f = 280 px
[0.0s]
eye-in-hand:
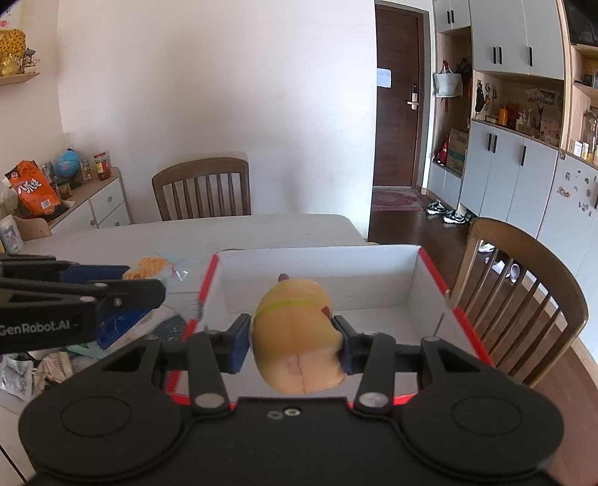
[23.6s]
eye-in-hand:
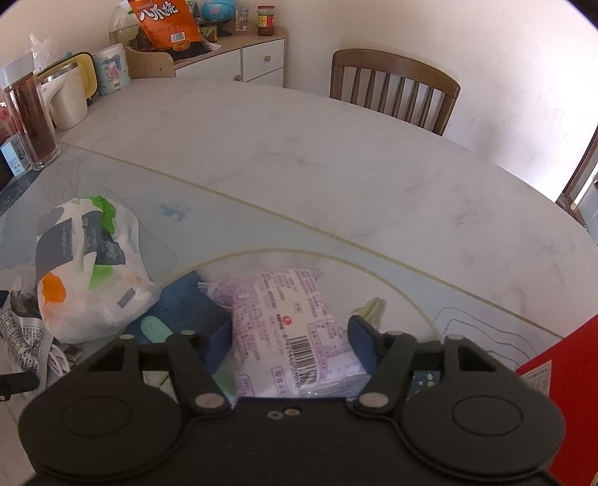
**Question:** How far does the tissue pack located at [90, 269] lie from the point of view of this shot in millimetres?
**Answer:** 134 millimetres

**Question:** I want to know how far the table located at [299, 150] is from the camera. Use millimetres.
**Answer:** 310 millimetres

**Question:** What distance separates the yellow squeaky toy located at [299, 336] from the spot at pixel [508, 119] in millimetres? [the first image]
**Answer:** 2488 millimetres

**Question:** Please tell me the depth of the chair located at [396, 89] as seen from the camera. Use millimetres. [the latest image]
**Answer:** 812 millimetres

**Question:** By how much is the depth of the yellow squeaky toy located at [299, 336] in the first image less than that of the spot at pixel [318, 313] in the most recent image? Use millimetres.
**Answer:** 28 millimetres

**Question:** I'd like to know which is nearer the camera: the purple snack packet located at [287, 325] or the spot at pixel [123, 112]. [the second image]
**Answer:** the purple snack packet located at [287, 325]

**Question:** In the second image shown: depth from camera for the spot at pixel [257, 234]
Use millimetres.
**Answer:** 229 millimetres

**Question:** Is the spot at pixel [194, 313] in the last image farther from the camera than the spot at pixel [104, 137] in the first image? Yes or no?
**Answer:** no

